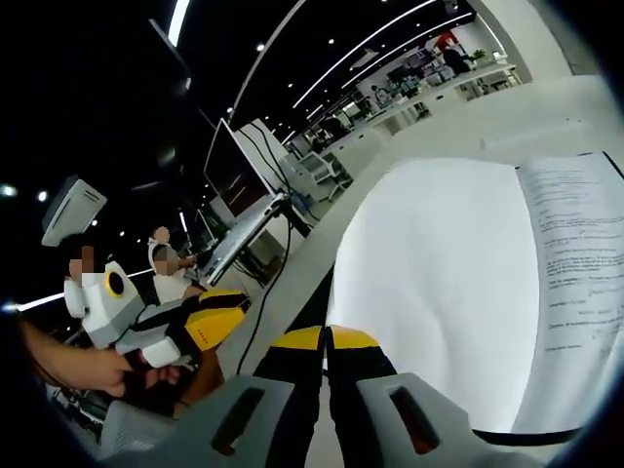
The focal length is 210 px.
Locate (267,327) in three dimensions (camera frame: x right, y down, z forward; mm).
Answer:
(-92, 154, 326)

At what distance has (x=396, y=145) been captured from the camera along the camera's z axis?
27.83 inches

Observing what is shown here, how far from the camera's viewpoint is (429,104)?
162.0 cm

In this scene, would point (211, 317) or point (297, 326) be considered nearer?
point (211, 317)

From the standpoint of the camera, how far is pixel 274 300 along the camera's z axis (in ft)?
1.282

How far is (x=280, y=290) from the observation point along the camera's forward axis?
409mm

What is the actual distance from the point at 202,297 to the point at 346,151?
8.959 feet

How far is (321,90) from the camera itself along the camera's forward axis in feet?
15.043

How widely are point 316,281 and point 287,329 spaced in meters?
0.096

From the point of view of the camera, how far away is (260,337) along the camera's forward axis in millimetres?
312

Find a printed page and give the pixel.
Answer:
(581,253)

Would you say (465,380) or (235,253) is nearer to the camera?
(465,380)

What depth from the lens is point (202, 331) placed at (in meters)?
0.127

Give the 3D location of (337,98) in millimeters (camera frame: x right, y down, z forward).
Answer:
(480, -3842, 4723)

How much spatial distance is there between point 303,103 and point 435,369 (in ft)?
19.558

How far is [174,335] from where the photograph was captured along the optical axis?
0.117m

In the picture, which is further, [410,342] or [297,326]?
[297,326]

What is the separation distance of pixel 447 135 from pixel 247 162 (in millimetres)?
543
